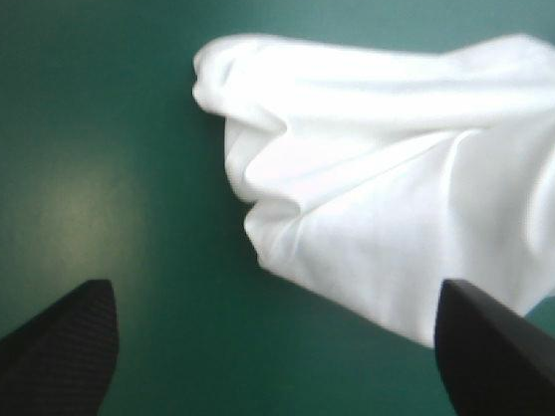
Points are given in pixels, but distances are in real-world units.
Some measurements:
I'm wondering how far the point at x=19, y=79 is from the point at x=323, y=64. roughly 155 mm
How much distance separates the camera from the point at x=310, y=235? roughly 225 mm
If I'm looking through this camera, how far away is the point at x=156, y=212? roughly 251 mm
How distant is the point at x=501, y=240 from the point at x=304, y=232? roughly 94 mm
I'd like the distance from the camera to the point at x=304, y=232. roughly 225 mm
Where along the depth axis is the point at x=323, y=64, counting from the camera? roughly 241 mm
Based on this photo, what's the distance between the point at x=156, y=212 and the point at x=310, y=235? roughly 81 mm
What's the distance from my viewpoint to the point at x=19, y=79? roughly 251 mm
